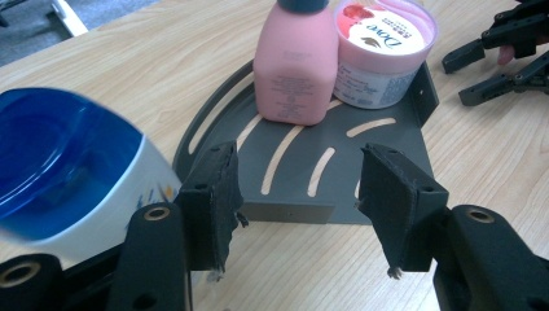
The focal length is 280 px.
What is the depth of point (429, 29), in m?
0.25
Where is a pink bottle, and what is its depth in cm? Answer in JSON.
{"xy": [295, 53], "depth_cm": 20.8}
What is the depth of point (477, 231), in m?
0.06
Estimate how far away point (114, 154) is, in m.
0.09
